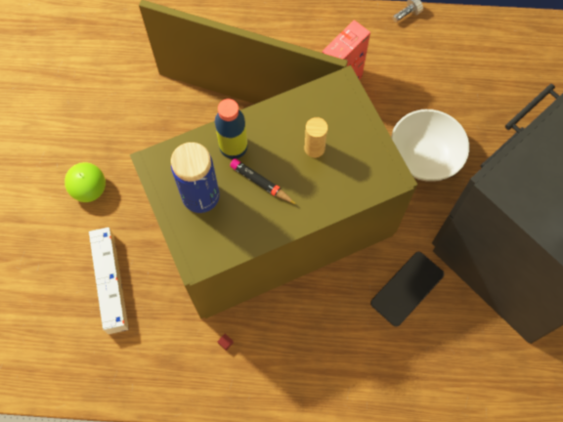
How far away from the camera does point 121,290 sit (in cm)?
140.8

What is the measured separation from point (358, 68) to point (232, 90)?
0.26m

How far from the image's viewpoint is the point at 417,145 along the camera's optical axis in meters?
1.52

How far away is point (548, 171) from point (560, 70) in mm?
534

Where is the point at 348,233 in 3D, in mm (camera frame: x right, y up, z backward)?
(115, -40, -1301)

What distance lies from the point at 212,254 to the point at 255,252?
6.8 centimetres

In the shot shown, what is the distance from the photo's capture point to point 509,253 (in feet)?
3.91

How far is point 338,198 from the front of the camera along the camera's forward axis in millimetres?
1218

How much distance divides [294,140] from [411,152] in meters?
0.35

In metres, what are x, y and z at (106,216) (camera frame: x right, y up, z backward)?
(-0.343, -0.010, -1.471)

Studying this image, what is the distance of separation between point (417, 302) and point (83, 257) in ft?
2.10

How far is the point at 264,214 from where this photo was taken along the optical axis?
47.61 inches

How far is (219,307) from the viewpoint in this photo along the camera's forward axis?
1.37m

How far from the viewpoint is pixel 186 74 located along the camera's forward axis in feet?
5.04

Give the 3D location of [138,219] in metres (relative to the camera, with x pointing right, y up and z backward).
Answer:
(-0.280, -0.016, -1.468)

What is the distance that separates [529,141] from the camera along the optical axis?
1.15m

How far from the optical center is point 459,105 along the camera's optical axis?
5.094 ft
